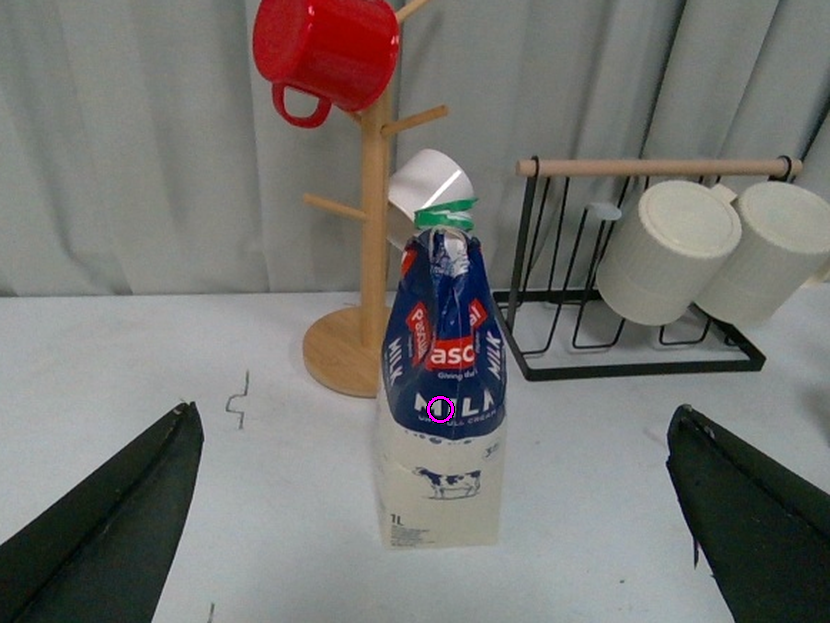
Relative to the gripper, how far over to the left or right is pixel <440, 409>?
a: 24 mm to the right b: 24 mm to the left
a
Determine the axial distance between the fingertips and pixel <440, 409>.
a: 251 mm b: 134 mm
b
